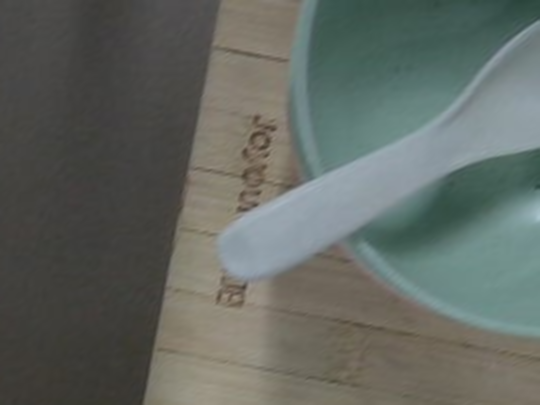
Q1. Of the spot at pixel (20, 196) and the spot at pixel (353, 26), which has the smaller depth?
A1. That's the spot at pixel (353, 26).

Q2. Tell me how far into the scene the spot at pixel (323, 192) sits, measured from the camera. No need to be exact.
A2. 227 millimetres.

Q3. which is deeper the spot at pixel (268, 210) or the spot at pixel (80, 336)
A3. the spot at pixel (80, 336)

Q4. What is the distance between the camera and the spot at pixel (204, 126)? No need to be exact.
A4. Its depth is about 339 millimetres.

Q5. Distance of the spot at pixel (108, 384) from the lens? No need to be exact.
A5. Close to 340 millimetres.

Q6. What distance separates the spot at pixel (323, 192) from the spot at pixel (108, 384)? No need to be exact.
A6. Roughly 151 millimetres in a straight line.

